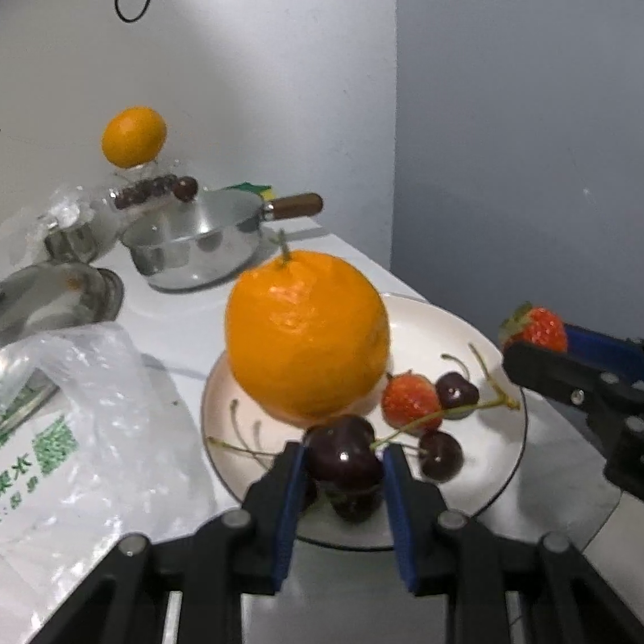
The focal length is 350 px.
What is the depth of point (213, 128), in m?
0.474
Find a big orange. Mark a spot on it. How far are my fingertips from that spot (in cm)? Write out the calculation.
Where the fingertips would meet: at (340, 458), depth ≈ 13.1 cm
Big orange: at (307, 329), depth ≈ 15.0 cm
Forward = object depth - fingertip depth = 15.0 - 13.1 = 1.9 cm
Right of the fingertips ≈ -1.4 cm
Down from the fingertips ≈ -5.1 cm
Distance = √(forward² + right² + down²) = √(1.9² + (-1.4)² + (-5.1)²) = 5.6 cm
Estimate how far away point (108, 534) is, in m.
0.151
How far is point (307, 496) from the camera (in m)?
0.151
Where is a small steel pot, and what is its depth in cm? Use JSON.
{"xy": [183, 245], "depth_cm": 28.3}
